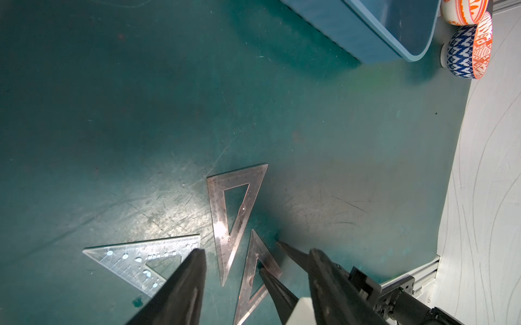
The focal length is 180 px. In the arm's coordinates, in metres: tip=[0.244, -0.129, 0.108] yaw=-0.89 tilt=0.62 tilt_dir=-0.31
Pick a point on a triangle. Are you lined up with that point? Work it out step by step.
Triangle: pixel (250, 176)
Where the gripper would land if lowered vertically: (207, 199)
Offset right in the image ≈ 0.047 m
Offset up in the image ≈ 0.016 m
Image right, in the arm's axes = (cos(yaw), sin(yaw)) = (cos(-0.89), sin(-0.89)) = (0.629, -0.777)
Image up, in the arm's axes = (-sin(yaw), cos(yaw)) = (0.777, 0.629)
Move = offset right * image right + offset up * image up = 0.047 * (0.629, -0.777) + 0.016 * (0.777, 0.629) = (0.042, -0.026) m
Target = tip + move = (0.244, -0.129) + (0.042, -0.026) = (0.286, -0.155) m
Distance to move = sqrt(0.042^2 + (-0.026)^2) = 0.049 m
Lined up (within 0.02 m)? 0.049 >= 0.02, so no
